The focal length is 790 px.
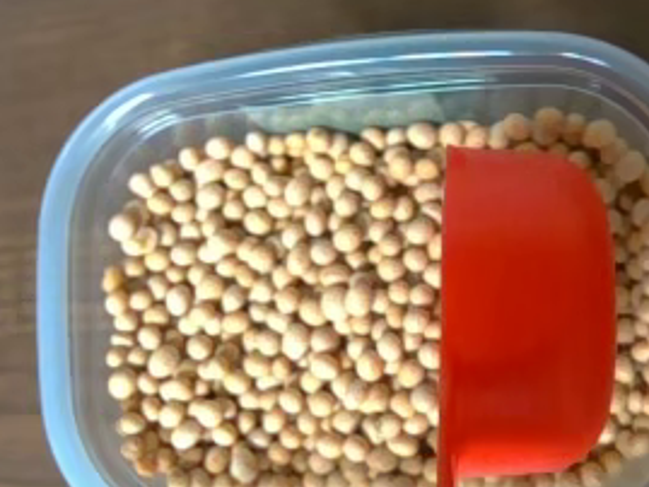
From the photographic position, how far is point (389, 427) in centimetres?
18.6

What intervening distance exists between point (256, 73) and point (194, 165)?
3.4 cm

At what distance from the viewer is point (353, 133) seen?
0.663 feet

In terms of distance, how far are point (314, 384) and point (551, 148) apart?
8.2 cm

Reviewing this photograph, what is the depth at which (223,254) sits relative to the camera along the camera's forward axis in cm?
20.5

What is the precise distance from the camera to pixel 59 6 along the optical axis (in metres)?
0.297

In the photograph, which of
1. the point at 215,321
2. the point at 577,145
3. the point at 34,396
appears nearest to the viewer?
the point at 577,145

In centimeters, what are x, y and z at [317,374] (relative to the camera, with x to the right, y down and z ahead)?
(-0.1, 3.2, 19.3)

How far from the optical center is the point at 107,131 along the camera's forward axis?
0.201 meters

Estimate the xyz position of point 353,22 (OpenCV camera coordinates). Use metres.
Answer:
(0.010, -0.071, 0.261)

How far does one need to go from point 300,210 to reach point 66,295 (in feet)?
0.199

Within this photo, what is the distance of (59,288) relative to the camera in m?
0.202

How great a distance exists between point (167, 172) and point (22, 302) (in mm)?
112

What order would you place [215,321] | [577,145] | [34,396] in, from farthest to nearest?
[34,396]
[215,321]
[577,145]

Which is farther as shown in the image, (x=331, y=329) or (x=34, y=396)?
(x=34, y=396)

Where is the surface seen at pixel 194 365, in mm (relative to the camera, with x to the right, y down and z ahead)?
(-32, 31, 204)

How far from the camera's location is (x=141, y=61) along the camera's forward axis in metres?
0.285

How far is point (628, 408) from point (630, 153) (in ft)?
0.196

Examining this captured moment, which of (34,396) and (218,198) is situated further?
(34,396)

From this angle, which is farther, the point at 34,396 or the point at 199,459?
the point at 34,396

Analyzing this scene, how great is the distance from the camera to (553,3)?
0.789 feet

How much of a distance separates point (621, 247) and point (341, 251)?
6.8cm

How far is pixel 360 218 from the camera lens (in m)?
0.199
